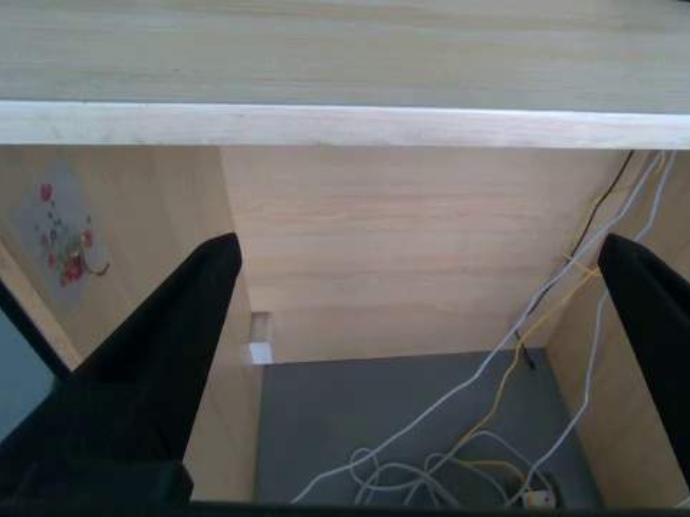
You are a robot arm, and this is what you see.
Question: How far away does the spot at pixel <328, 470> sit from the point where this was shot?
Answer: 99.4 centimetres.

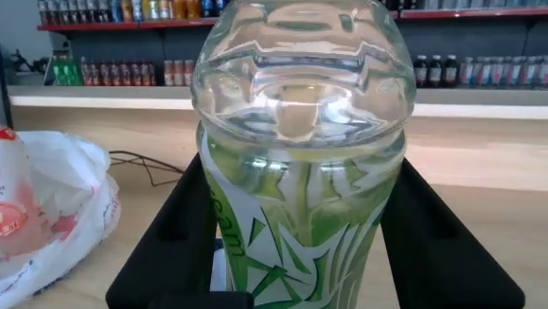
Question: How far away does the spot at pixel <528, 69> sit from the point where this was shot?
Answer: 145.9 centimetres.

